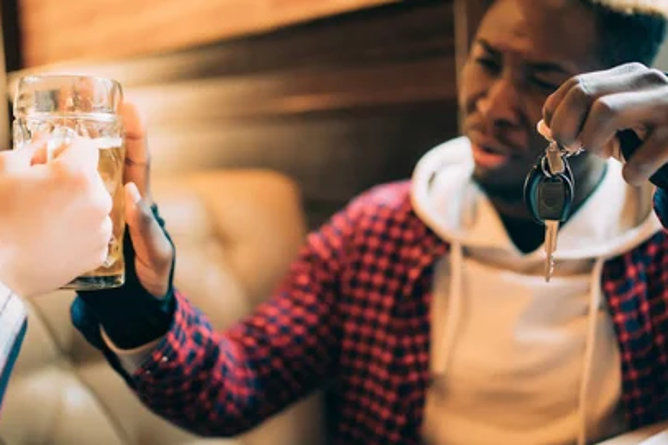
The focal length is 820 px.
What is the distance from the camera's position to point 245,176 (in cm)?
157

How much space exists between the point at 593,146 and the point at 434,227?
19.9 inches

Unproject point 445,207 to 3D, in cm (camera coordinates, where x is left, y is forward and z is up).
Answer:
(-17, 120, 2)

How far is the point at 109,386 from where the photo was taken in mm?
1259

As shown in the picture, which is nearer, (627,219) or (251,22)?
(627,219)

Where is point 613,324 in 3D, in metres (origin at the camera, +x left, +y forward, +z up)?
(-0.38, 1.10, -0.14)

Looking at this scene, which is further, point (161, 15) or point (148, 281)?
point (161, 15)

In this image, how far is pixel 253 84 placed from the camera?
6.29 feet

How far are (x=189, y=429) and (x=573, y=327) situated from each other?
54 cm

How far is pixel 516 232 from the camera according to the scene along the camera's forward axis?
3.79 ft

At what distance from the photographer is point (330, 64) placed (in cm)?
171

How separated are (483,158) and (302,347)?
401 mm

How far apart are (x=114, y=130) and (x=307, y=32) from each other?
1002 millimetres

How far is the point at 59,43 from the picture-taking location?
2.91m

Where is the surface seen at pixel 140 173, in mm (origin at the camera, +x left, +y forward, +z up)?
(225, 950, 57)

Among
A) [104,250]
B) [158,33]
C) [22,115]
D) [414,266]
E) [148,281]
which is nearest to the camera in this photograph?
[104,250]

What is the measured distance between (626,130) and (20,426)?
914 mm

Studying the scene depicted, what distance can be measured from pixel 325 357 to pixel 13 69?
7.56ft

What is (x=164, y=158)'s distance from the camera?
2331 mm

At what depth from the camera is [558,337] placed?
111 cm

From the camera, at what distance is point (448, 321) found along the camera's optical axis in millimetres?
1165

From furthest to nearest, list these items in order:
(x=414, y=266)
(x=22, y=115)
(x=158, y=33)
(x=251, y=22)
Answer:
(x=158, y=33)
(x=251, y=22)
(x=414, y=266)
(x=22, y=115)
